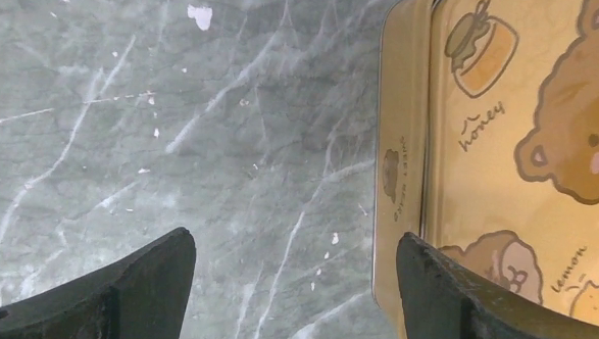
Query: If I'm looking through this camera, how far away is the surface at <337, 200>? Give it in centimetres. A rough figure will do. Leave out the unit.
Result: 24
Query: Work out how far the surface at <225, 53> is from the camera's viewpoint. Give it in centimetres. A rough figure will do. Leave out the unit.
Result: 22
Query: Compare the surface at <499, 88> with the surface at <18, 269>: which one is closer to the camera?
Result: surface at <499, 88>
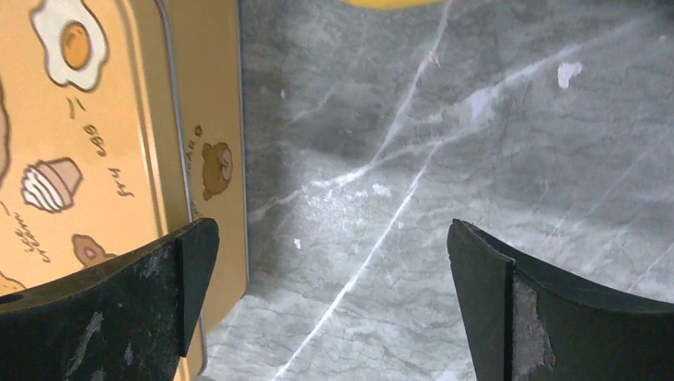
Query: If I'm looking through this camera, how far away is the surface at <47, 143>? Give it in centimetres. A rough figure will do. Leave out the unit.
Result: 14
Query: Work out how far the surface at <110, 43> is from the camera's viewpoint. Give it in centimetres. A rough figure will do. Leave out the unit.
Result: 12
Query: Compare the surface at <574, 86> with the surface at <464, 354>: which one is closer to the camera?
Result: surface at <574, 86>
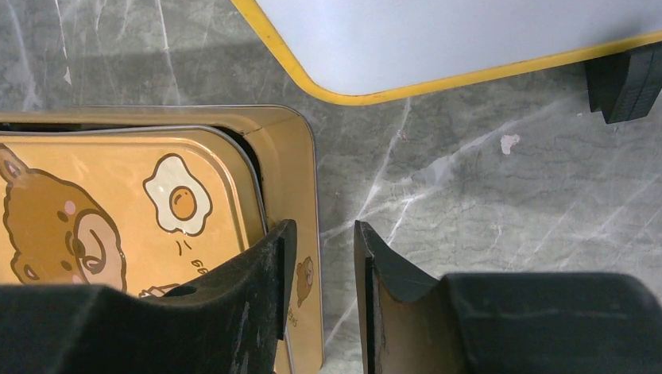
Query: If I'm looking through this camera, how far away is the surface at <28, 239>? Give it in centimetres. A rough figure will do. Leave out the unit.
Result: 19
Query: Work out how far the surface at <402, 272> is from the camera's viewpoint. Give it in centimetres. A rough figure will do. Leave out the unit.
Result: 9
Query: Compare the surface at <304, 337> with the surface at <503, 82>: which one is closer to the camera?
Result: surface at <503, 82>
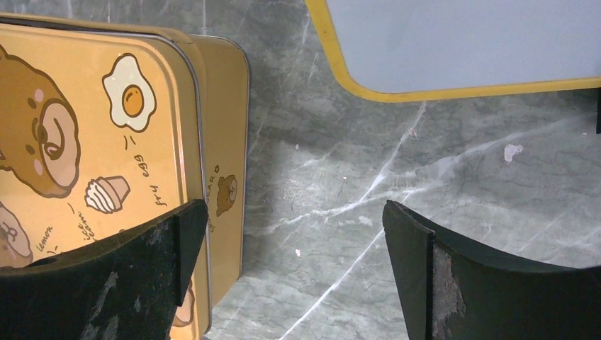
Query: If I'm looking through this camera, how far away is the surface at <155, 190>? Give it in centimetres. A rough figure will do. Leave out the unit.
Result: 15
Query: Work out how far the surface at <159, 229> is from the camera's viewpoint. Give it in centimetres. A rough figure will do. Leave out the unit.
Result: 10
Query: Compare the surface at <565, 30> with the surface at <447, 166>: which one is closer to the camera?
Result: surface at <565, 30>
